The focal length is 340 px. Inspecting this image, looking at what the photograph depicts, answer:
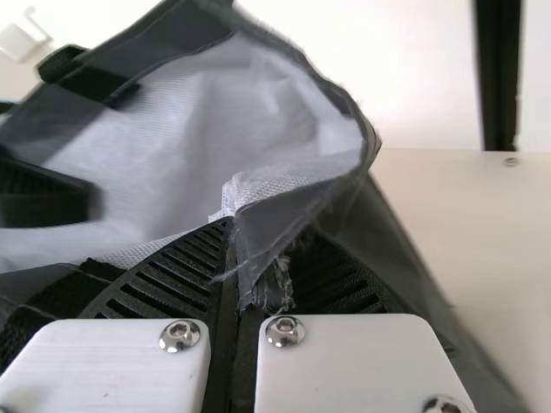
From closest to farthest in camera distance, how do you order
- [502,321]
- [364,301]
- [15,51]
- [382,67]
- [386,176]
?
[364,301] < [502,321] < [382,67] < [386,176] < [15,51]

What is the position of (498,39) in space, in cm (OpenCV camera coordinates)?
(22.6, -16.9, 34.1)

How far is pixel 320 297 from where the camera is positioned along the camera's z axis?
6.7 cm

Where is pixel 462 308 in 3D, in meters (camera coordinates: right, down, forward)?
(0.206, 0.113, 0.372)

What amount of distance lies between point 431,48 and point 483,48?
53 mm

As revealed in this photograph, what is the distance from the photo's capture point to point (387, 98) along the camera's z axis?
1.551 feet

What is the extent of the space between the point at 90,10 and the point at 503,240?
2.610 feet

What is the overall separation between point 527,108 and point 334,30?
0.803 ft

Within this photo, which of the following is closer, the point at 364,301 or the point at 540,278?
the point at 364,301

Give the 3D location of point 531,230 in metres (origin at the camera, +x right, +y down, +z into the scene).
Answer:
(0.291, 0.027, 0.383)

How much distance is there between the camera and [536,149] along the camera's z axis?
0.430 m

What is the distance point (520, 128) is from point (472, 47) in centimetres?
13.0

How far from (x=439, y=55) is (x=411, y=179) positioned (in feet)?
0.573

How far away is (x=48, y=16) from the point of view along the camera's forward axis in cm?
73.7

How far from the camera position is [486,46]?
1.153 feet

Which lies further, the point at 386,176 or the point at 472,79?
the point at 386,176

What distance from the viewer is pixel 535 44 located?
332mm

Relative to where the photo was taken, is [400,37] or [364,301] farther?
[400,37]

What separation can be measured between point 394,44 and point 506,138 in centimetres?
19.3

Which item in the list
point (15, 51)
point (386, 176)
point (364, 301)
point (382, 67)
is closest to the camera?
point (364, 301)

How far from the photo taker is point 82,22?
69.4cm

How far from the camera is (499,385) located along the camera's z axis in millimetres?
321

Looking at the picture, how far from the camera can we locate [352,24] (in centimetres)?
40.3
